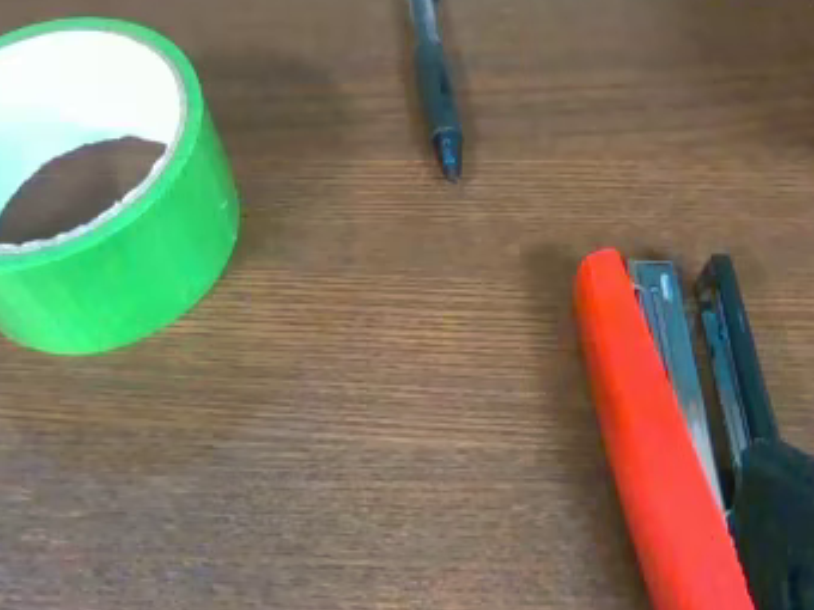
1. Could you work out how far sideways the hand must move to line up with the green tape roll located at (x=70, y=84)? Round it. Use a full sentence.
The off-center distance of the green tape roll located at (x=70, y=84) from the gripper centerline is 0.09 metres to the left.
2. Distance the end effector must still advance to draw level with the green tape roll located at (x=70, y=84)? Round it. Use a full sentence.
Ignoring sideways offset, the green tape roll located at (x=70, y=84) is ahead of the fingertips along the gripper's pointing direction by 0.17 metres.
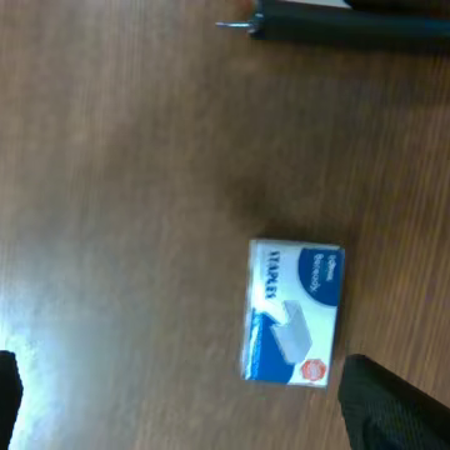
3. Could you work out how far sideways the hand must move to line up with the box located at (x=294, y=268)? Round it. Use a full sentence.
The off-center distance of the box located at (x=294, y=268) from the gripper centerline is 0.04 metres to the right.
4. Distance the end effector must still advance to draw level with the stapler located at (x=398, y=25)? Round it. Use a full sentence.
Ignoring sideways offset, the stapler located at (x=398, y=25) is ahead of the fingertips along the gripper's pointing direction by 0.08 metres.
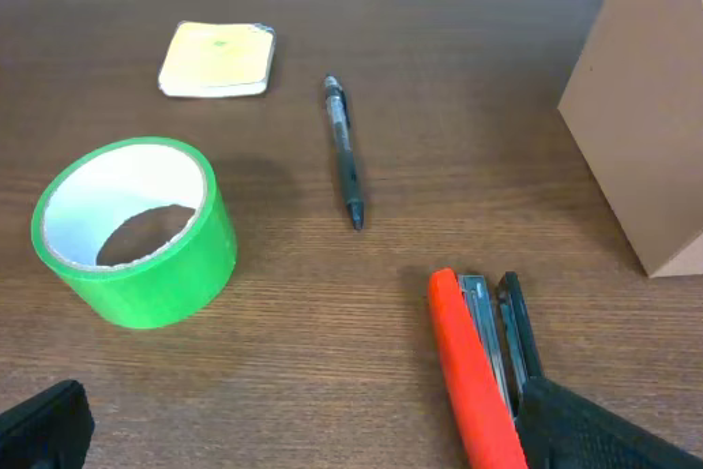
5. Could you work out how far sideways the hand must move to line up with the yellow spiral notepad located at (x=220, y=53)? Round it. Use a full sentence.
The off-center distance of the yellow spiral notepad located at (x=220, y=53) from the gripper centerline is 0.07 metres to the left.
6. Distance the end effector must still advance to draw level with the green tape roll located at (x=147, y=172)? Round it. Use a full sentence.
Ignoring sideways offset, the green tape roll located at (x=147, y=172) is ahead of the fingertips along the gripper's pointing direction by 0.17 metres.
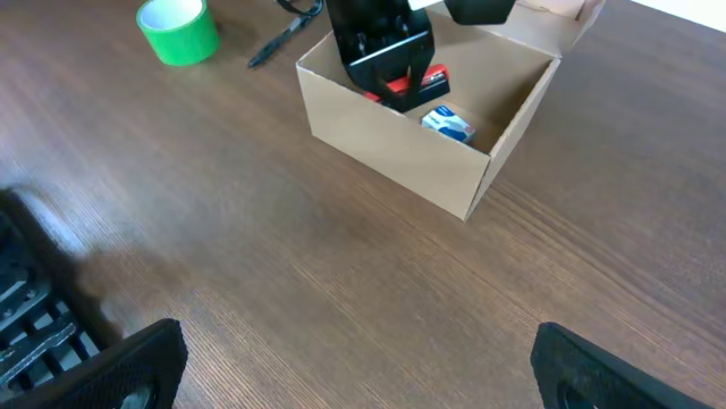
7. Could you work out how far sideways the hand must move to line up with the box located at (x=500, y=58)? Round it. Use a full sentence.
The off-center distance of the box located at (x=500, y=58) from the gripper centerline is 0.13 metres to the right.
8. Distance the end effector must still advance to draw level with the box located at (x=500, y=58)? Round it. Use a full sentence.
Ignoring sideways offset, the box located at (x=500, y=58) is ahead of the fingertips along the gripper's pointing direction by 0.31 metres.
